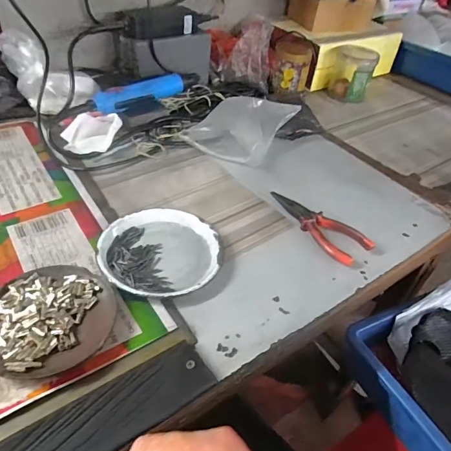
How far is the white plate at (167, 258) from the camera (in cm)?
43.2
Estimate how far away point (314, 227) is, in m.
0.485
